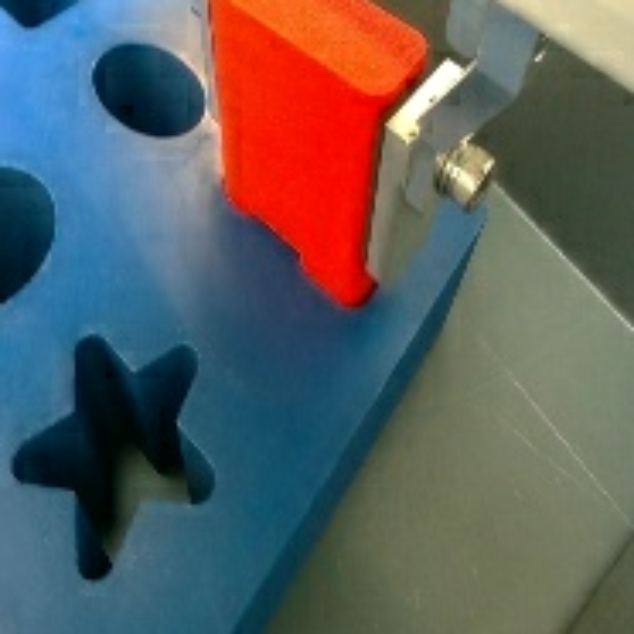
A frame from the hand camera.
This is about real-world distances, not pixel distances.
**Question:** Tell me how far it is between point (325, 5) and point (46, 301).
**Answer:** 9.0 centimetres

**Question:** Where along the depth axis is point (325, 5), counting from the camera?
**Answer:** 11.1 centimetres

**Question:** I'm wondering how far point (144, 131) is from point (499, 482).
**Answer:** 17.0 centimetres

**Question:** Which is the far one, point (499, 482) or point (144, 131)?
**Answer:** Point (144, 131)

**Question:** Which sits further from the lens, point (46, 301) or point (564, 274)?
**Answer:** Point (564, 274)

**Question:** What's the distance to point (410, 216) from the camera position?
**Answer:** 11.7 centimetres

